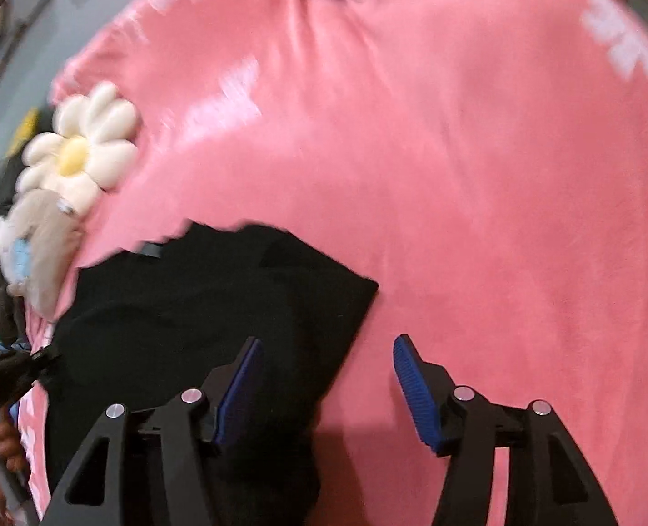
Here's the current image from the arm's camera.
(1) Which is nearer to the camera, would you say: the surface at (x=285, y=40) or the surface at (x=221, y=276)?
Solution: the surface at (x=221, y=276)
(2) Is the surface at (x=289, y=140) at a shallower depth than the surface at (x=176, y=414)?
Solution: no
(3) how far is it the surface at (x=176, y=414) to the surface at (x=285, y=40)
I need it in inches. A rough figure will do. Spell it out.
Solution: twenty-seven inches
